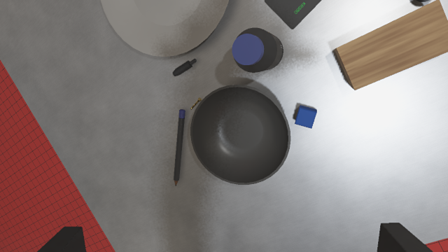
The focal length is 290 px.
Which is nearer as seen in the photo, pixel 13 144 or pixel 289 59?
pixel 289 59

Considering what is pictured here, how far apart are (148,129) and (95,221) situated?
1299 millimetres

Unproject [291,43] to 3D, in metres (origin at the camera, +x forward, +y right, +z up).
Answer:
(0.377, 0.087, 0.108)

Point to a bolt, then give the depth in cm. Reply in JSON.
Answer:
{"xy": [199, 99], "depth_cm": 42.6}

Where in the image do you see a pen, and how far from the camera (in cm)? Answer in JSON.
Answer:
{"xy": [179, 145], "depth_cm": 44.9}

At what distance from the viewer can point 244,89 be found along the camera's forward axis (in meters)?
0.38

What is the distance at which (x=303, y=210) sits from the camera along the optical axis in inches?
16.61

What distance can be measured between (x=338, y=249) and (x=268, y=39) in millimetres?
317

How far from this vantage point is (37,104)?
0.53 meters

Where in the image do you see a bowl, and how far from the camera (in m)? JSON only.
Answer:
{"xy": [240, 134], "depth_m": 0.421}

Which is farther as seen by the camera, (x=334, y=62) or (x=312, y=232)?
(x=312, y=232)

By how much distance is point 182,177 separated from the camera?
0.47 meters

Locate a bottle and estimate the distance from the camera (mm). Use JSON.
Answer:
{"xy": [257, 50], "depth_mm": 281}

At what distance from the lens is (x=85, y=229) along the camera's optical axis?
1.56 m

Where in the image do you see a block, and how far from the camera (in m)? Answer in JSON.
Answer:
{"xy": [306, 117], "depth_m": 0.369}

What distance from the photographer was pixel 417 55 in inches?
11.90

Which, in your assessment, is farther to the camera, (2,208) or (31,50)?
(2,208)

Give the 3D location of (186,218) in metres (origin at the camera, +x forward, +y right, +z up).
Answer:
(0.486, -0.063, -0.155)

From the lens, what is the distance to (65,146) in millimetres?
531

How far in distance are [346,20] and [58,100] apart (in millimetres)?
477

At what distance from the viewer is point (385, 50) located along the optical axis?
0.31 metres

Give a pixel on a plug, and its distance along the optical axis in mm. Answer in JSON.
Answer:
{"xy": [183, 67], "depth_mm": 417}

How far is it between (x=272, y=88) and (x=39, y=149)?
1.56 metres
